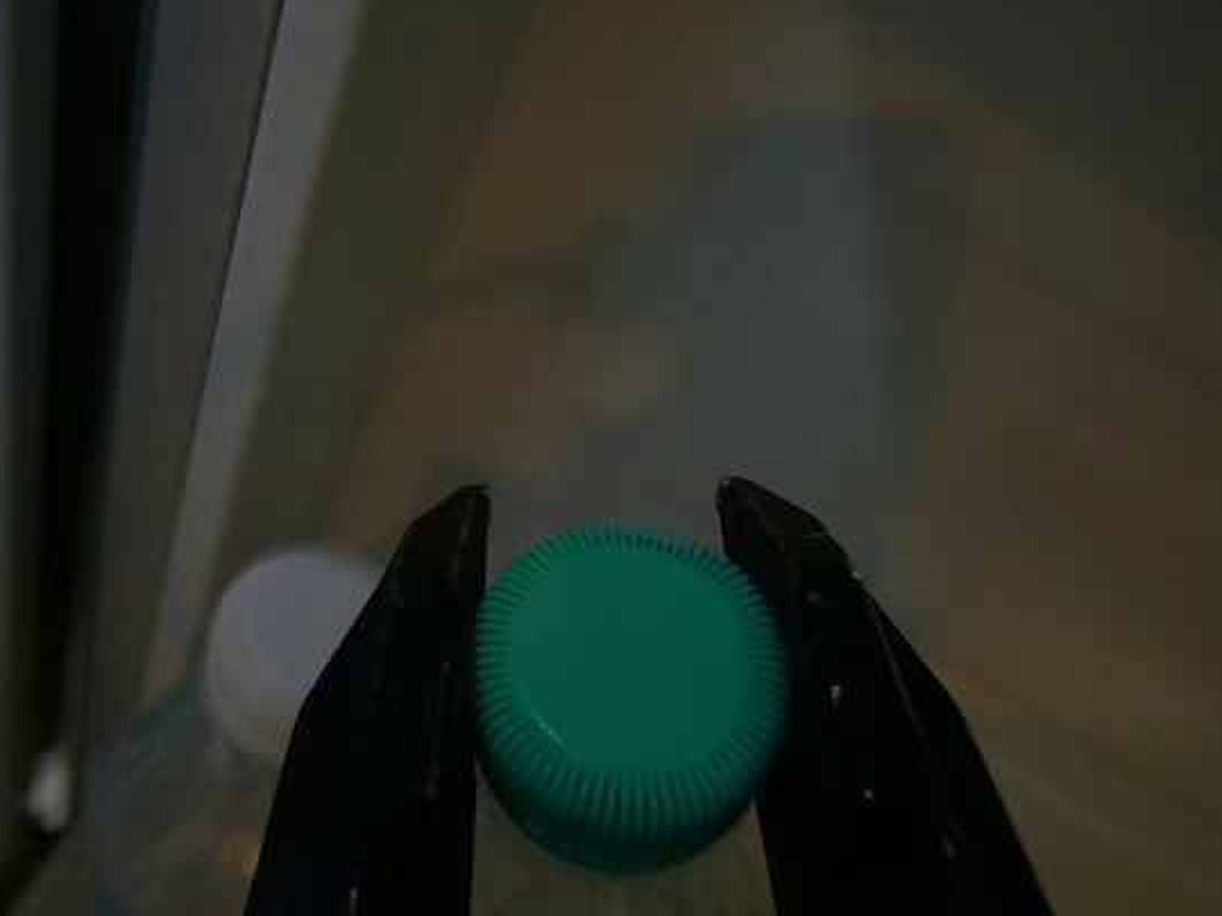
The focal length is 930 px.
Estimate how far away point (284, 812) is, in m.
0.066
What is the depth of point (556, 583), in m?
0.084
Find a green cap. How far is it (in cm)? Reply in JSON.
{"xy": [631, 658], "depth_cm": 7.9}
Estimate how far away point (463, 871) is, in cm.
7.4
